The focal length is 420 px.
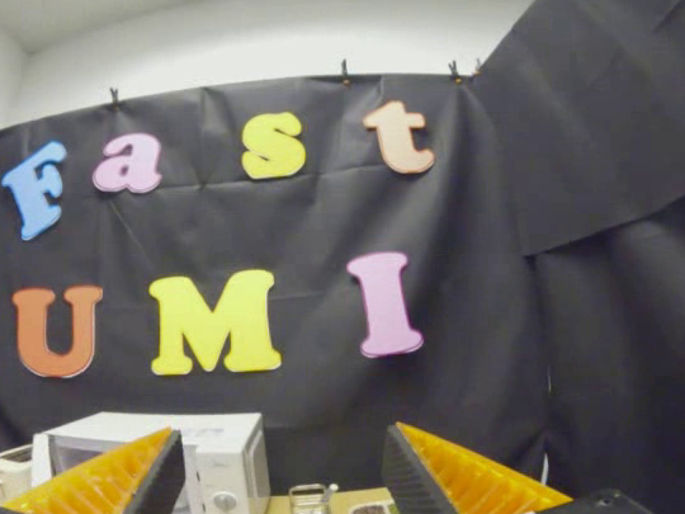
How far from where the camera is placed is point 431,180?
3.852 ft

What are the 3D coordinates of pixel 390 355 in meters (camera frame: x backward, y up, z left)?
(-1.032, -0.290, -0.130)

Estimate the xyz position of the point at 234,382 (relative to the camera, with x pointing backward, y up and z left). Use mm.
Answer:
(-975, -369, 271)

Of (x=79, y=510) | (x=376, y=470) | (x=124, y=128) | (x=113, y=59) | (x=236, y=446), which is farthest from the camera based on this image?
(x=113, y=59)

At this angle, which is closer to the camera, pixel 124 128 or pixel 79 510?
pixel 79 510

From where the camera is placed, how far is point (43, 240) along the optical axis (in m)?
0.979

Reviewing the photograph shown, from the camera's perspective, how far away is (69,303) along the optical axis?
93.2cm

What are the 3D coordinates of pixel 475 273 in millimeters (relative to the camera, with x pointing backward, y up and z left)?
(-1104, -49, -376)

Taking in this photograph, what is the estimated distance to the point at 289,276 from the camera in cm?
108.1

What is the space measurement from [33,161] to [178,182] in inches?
21.60

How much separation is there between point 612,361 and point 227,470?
0.854 metres

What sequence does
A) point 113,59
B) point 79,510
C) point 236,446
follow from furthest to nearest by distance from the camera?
point 113,59 > point 236,446 > point 79,510

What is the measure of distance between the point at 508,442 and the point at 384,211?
2.705 feet

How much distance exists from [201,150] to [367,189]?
0.519 m

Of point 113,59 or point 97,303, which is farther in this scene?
point 113,59

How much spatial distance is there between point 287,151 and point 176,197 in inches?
14.35

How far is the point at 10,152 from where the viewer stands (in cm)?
102.8

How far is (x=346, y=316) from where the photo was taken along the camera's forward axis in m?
1.051

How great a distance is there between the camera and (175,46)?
67.21 inches

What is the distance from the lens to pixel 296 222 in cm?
113.1

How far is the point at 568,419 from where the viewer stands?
0.881 metres

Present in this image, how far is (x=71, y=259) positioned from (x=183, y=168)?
45.3 centimetres

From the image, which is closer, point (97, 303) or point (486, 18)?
point (97, 303)
